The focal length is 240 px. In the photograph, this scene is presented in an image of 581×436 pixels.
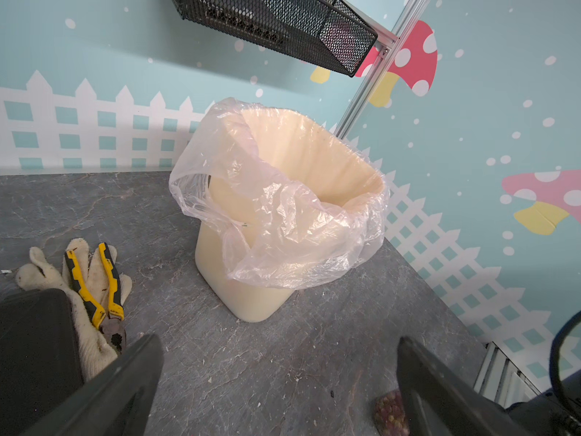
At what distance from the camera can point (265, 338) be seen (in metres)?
0.41

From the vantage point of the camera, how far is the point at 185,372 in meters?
0.33

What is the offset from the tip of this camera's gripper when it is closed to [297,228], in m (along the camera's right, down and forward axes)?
(0.011, -0.040, 0.117)

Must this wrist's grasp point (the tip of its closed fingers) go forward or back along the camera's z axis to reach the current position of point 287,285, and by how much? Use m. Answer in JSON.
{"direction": "forward", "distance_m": 0.162}

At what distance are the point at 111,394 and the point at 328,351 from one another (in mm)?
435

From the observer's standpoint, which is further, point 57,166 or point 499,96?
point 499,96

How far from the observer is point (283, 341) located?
1.375ft

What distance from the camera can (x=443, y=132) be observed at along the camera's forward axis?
705 mm

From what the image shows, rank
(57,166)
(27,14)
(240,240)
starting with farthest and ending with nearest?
(57,166), (27,14), (240,240)

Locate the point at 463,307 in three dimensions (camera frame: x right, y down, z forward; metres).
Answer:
(0.495, 0.242, 0.738)

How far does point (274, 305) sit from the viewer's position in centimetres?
37.8

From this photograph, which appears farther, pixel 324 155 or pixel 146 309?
pixel 324 155

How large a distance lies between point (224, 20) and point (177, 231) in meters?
0.34

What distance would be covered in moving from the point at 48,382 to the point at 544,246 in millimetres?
905

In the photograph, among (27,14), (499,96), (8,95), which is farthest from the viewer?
(499,96)

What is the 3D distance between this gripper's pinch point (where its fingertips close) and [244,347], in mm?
328

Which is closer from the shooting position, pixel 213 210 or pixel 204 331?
pixel 213 210

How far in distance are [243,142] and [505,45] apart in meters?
0.72

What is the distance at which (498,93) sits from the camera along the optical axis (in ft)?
2.01

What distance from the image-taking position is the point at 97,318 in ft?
0.99

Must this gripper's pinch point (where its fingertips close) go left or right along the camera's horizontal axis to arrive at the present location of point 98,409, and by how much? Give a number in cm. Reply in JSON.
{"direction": "left", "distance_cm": 4.5}

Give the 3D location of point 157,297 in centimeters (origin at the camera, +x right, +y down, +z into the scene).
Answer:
(-20.9, 11.5, 37.1)

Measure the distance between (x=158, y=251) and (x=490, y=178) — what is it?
0.79 metres

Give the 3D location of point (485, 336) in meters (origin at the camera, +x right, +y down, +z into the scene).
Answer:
(0.534, 0.307, 0.710)

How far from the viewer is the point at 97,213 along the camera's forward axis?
1.358ft

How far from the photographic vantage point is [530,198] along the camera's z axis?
0.60 m

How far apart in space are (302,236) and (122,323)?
287 mm
